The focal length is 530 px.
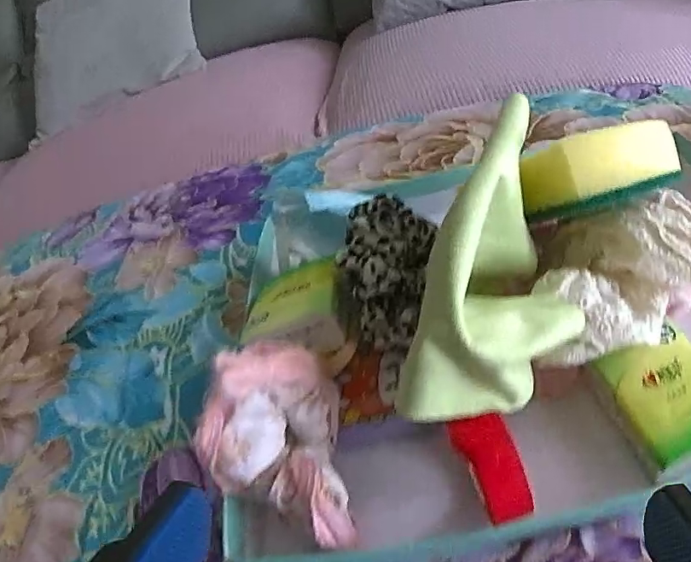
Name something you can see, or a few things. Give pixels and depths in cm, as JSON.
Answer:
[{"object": "yellow sponge", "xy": [600, 161], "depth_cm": 18.0}]

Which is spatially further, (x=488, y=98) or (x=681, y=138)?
(x=488, y=98)

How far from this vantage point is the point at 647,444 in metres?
0.171

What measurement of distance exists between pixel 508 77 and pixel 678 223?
40.4 centimetres

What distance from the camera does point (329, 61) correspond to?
88.2 cm

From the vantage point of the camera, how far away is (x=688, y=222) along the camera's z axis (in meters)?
0.182

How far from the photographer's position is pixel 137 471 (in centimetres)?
26.6

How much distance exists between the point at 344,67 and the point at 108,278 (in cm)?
49.0

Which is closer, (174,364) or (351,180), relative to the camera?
(174,364)

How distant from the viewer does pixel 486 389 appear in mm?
170

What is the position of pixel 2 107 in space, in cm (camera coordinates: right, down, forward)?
(-88.5, -45.6, 108.0)

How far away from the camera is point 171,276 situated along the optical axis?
393 millimetres

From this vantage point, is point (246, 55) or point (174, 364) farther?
point (246, 55)

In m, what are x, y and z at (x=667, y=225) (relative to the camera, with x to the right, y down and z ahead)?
(0.129, -0.026, 0.183)

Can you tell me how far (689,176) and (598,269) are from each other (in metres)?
0.160

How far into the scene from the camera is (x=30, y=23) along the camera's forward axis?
41.72 inches

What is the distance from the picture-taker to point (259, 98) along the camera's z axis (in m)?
0.688

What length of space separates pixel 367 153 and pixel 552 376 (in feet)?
0.939
